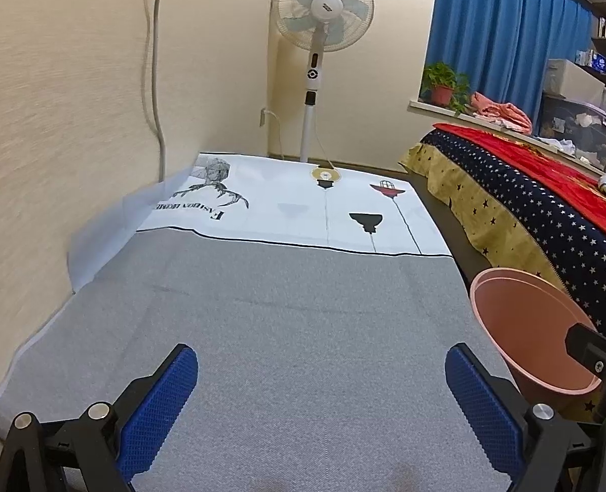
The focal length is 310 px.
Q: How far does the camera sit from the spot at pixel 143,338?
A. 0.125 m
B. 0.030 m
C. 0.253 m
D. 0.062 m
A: C.
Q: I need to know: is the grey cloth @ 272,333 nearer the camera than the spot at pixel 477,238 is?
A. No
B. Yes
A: B.
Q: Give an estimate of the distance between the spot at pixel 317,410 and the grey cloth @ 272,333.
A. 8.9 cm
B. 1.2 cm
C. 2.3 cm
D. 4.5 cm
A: A.
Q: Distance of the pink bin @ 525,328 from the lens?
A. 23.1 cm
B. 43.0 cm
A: B.
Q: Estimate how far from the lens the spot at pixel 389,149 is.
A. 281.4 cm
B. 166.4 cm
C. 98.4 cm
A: B.
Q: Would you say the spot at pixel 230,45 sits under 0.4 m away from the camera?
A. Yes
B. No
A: B.
